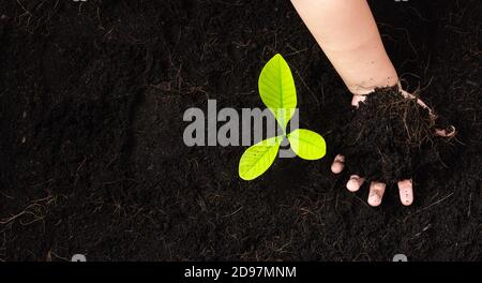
Input: Work out how far the green leaf @ x=279, y=89 is from the camera's viewpoint. (in millimeters) No need to be exact. Tell me briefly.
Output: Maybe 965 millimeters.
Input: Straight-line distance, the green leaf @ x=279, y=89 to the green seedling @ x=283, y=113 (millimeters)? No need to be exact. Tell me briefly.
Output: The distance is about 27 millimeters.
Input: what depth is the point at x=310, y=167 at
(in millimeters) No need to be exact. Tell me briefly.
Output: Depth: 1027 millimeters.
Input: Give me the range from the camera to the clump of soil in hand. (in millimeters) No need to be exact. Tell me briefly.
Output: 978 millimeters from the camera.
Input: How far does the clump of soil in hand @ x=389, y=137 sit from the point at x=168, y=228 (millimeters)? No need to be exact. Tell me briefly.
Output: Looks like 254 millimeters.
Input: Report the depth value at the green seedling. (in millimeters) No need to be exact. Tell me briefly.
Output: 978 millimeters, roughly.
Input: Distance of the point at x=378, y=149 from the lens (millimeters)? No need to be exact. Tell me briefly.
Output: The camera is 982 millimeters from the point at x=378, y=149.
Input: Give me the range from the camera to the point at x=168, y=228. (in millimeters) No need to be exact. Tell me briefly.
Output: Approximately 1022 millimeters.
